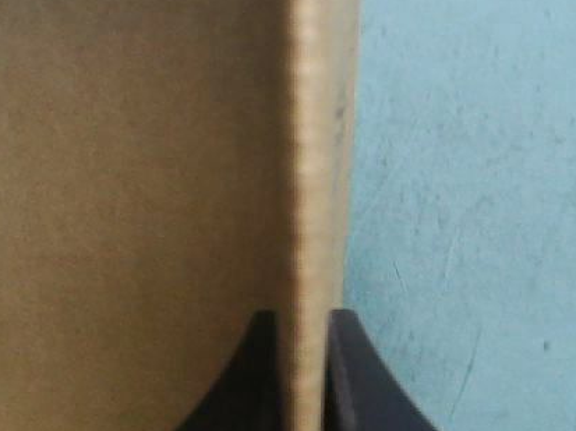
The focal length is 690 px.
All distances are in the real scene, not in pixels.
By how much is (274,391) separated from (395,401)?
1.6 centimetres

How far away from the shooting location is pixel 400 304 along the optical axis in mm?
327

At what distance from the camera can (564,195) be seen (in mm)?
336

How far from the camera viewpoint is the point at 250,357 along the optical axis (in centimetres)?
10.1

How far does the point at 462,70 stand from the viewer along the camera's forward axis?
346mm

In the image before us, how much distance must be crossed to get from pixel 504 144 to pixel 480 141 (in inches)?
0.46

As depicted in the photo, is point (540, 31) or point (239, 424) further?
point (540, 31)

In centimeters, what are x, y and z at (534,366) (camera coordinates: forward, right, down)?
(32.3, 11.4, 6.9)

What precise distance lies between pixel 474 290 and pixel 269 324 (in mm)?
233

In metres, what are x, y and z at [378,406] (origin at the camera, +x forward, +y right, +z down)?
(0.089, 0.011, 0.024)

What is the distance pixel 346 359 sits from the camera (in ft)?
0.331

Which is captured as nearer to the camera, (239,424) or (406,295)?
(239,424)

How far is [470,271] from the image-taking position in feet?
1.081

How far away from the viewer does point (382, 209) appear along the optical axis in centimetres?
33.4

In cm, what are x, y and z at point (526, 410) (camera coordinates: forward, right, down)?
(32.0, 10.9, 8.9)

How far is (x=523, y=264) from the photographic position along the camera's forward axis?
0.330m

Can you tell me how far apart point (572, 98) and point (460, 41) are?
63 millimetres

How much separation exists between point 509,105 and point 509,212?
55 mm

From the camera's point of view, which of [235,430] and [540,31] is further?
[540,31]

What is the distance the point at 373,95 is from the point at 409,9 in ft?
0.168

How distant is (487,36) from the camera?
0.350 m
